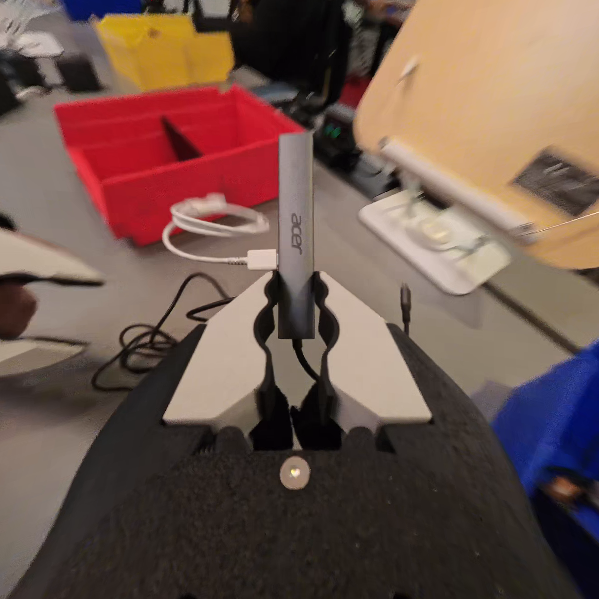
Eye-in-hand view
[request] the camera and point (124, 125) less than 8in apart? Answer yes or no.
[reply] no
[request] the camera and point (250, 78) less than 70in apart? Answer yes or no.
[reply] yes
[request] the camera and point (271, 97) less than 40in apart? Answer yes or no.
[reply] yes
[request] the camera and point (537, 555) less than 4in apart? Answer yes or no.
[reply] yes
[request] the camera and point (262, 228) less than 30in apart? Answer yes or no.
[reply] yes
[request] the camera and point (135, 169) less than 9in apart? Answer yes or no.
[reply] no
